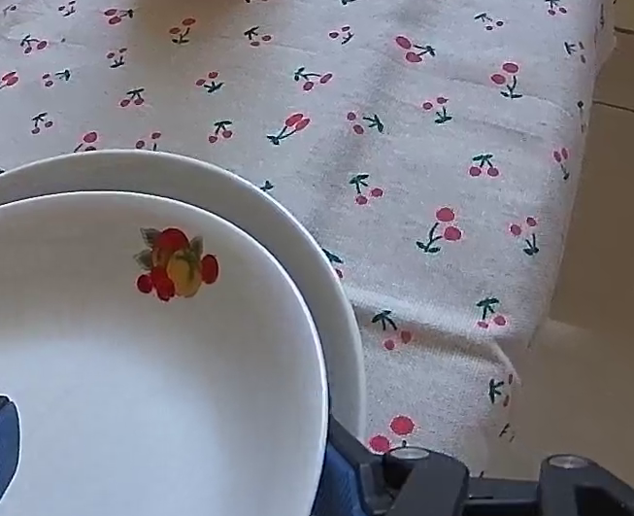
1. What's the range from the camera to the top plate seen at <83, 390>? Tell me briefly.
Looks like 16.4 cm.
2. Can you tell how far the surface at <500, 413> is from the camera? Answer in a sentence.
The depth is 21.1 cm.
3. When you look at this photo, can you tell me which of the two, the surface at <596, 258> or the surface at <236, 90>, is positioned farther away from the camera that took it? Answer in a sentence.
It's the surface at <596, 258>.
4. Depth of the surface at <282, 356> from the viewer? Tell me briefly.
14.2 cm, roughly.
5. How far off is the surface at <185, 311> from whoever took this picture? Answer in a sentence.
That's 16.4 cm.
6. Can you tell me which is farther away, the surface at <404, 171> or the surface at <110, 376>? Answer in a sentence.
It would be the surface at <404, 171>.
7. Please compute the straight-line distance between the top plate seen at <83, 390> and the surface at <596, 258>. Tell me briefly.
78.8 cm or so.
